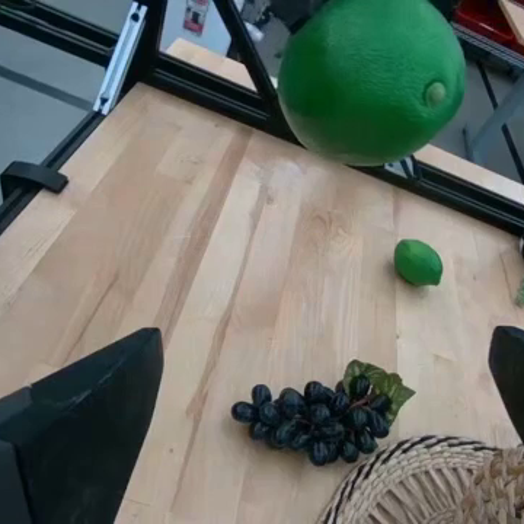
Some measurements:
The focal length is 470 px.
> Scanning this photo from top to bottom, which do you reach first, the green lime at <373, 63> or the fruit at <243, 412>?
the green lime
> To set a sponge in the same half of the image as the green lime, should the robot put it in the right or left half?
right
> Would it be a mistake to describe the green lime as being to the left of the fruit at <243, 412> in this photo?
yes
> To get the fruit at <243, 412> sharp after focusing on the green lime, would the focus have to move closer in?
no
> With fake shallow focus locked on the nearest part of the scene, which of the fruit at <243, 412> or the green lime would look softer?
the fruit
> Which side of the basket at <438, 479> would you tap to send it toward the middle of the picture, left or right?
right
